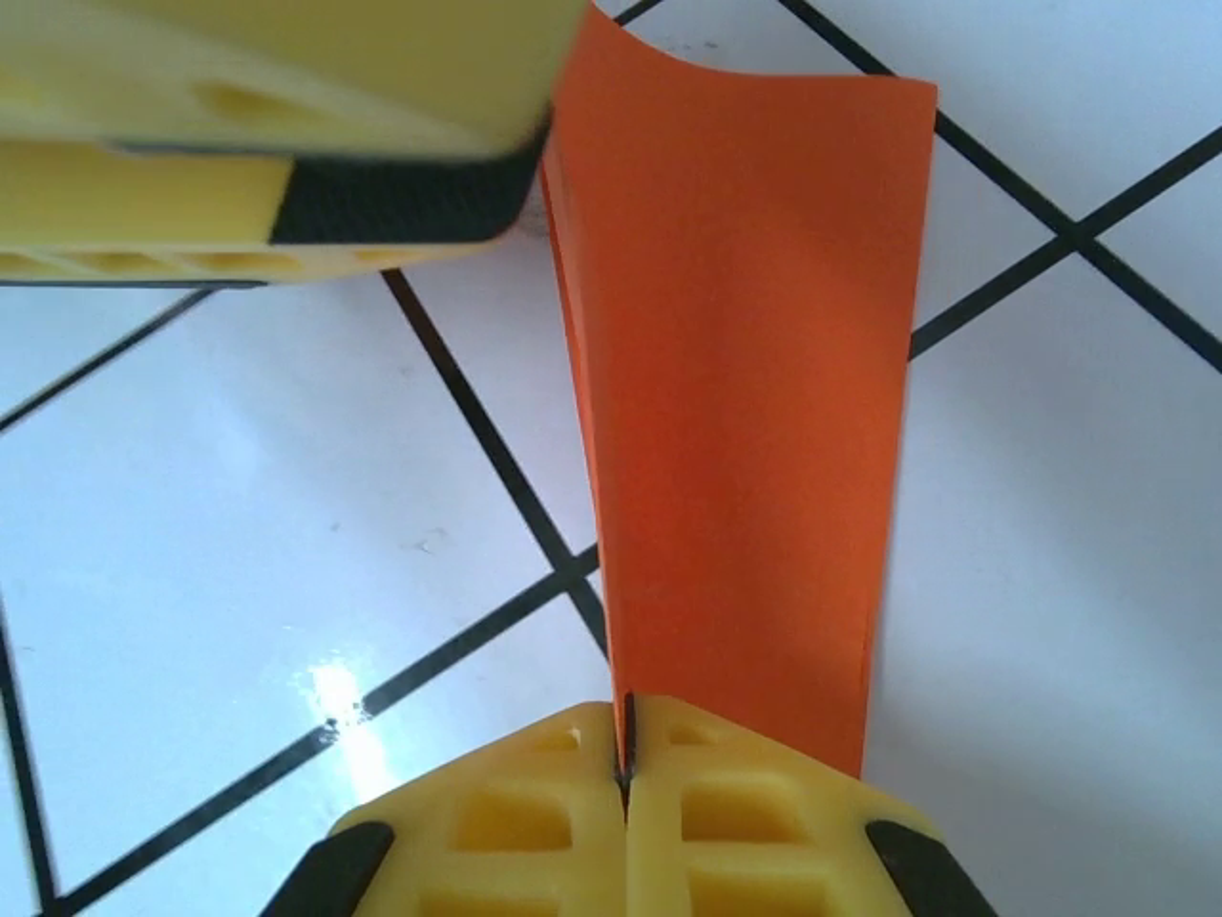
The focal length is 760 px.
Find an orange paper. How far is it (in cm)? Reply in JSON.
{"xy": [739, 214], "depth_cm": 13.5}
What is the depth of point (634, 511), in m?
0.121
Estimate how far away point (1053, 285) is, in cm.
12.1
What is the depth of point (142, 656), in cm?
13.4
